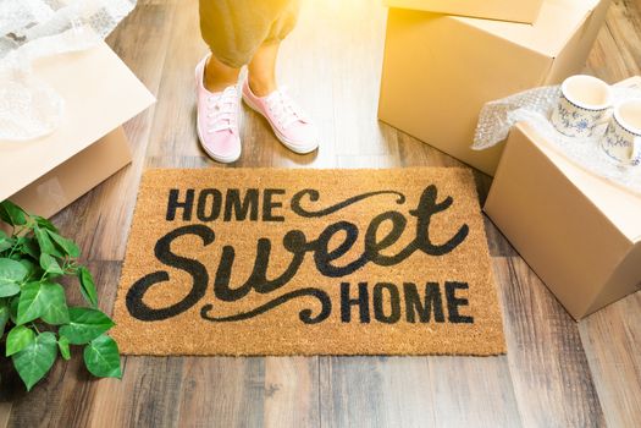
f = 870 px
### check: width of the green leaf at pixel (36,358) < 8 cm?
yes

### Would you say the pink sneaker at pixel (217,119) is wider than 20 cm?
no

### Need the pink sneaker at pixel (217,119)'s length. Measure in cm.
about 23 cm

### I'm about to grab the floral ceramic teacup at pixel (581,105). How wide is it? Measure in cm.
about 10 cm

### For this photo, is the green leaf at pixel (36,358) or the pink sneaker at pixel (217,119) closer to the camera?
the green leaf

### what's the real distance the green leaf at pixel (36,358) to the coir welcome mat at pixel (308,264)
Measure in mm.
about 529 mm

